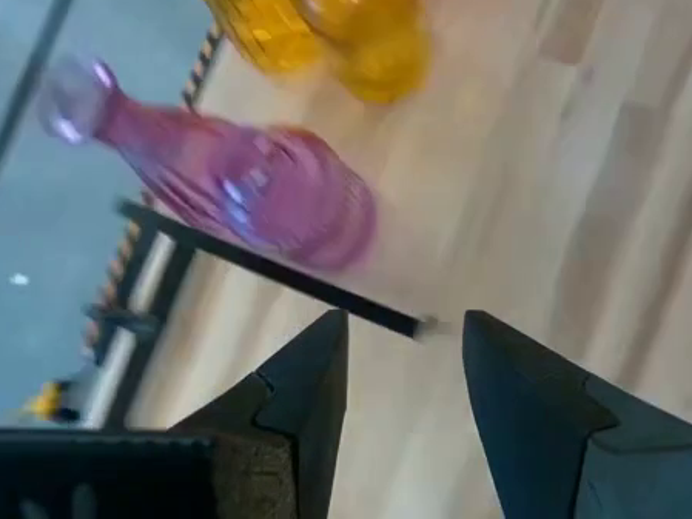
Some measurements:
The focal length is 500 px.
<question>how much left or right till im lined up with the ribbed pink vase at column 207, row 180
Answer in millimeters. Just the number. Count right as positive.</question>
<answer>-94</answer>
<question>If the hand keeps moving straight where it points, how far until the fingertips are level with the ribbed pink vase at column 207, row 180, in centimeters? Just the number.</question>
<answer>15.9</answer>
